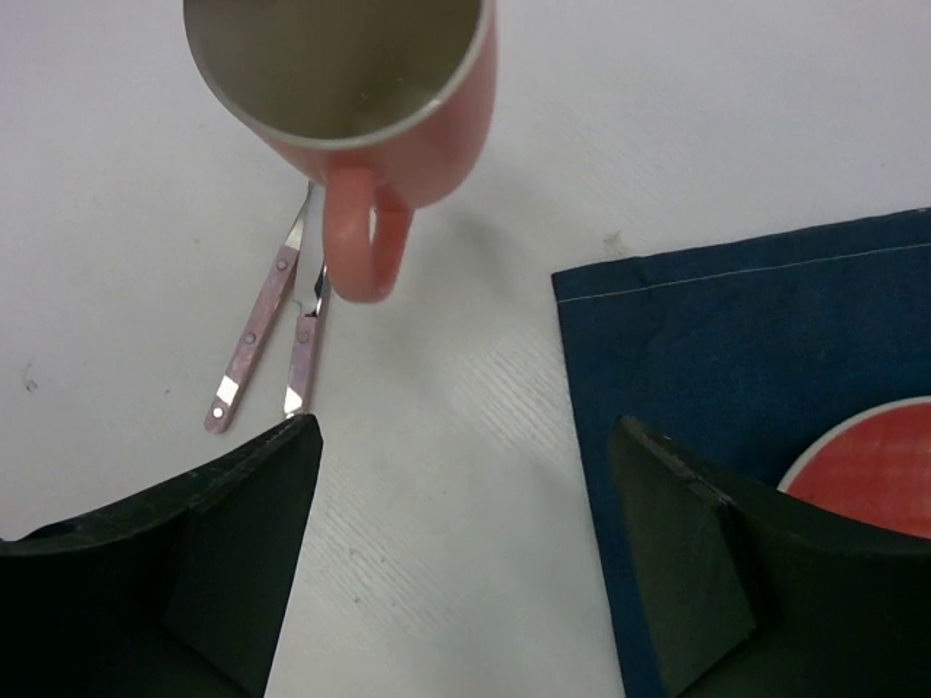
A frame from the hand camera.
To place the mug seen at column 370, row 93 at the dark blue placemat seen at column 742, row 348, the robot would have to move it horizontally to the right in the image.
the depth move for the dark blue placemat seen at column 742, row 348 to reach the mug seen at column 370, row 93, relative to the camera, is closer
